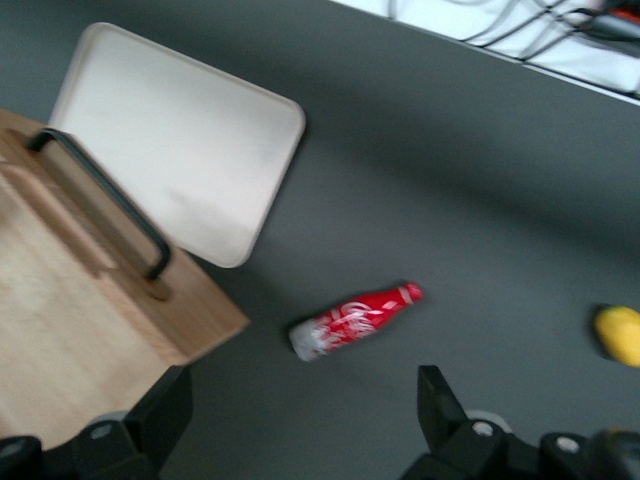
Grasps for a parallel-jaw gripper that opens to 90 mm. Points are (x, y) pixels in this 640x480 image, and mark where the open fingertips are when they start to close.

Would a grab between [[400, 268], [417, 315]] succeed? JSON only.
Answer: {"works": false, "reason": "off_balance"}

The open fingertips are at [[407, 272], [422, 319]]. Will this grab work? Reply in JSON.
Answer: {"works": false, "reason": "off_balance"}

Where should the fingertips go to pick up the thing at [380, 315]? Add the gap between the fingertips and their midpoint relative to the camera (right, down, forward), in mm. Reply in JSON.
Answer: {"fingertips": [[345, 293], [366, 337]], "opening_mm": 71, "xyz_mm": [46, 109, 560]}

